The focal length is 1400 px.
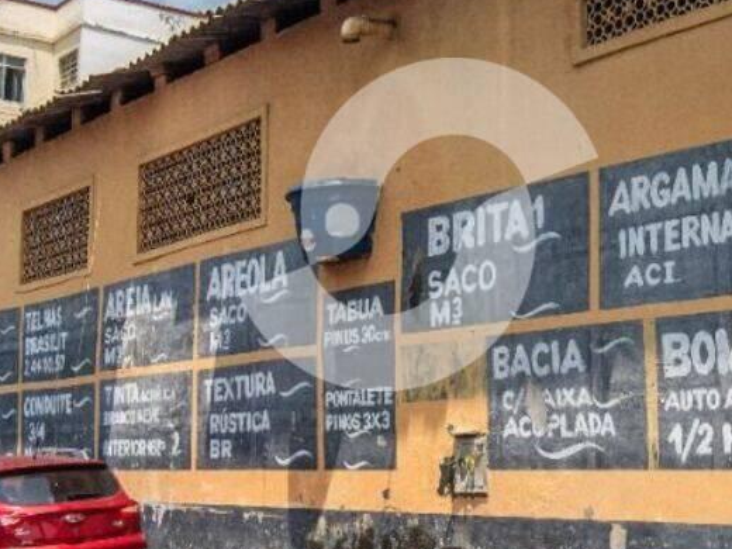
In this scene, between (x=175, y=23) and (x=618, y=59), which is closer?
(x=618, y=59)

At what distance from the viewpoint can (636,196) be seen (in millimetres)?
9534

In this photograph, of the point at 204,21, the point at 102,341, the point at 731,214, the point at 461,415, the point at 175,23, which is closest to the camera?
the point at 731,214

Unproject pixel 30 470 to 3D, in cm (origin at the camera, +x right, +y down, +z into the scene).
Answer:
(-289, 169, 1230)

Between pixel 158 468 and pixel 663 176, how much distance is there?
741 cm

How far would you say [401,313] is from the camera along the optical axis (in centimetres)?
1153

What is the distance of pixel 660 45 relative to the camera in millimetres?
9467

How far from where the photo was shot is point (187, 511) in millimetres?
14226

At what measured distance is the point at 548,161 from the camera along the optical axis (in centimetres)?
1027

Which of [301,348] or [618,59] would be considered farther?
[301,348]

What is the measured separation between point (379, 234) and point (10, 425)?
813 cm

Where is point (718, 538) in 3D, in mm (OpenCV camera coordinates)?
(2194, 1638, 8716)

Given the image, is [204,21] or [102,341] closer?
[204,21]

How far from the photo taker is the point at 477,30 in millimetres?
11122

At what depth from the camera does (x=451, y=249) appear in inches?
439

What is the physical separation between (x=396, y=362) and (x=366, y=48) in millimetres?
2825

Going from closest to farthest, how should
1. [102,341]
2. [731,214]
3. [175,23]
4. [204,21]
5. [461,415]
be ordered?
[731,214] → [461,415] → [204,21] → [102,341] → [175,23]

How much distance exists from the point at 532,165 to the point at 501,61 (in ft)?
3.17

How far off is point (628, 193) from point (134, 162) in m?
7.66

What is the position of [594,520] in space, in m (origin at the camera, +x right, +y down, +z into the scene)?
(1.56, 1.67, 9.57)

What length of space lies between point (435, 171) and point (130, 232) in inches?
214

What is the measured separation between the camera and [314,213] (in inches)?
485

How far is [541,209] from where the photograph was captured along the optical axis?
10292 mm
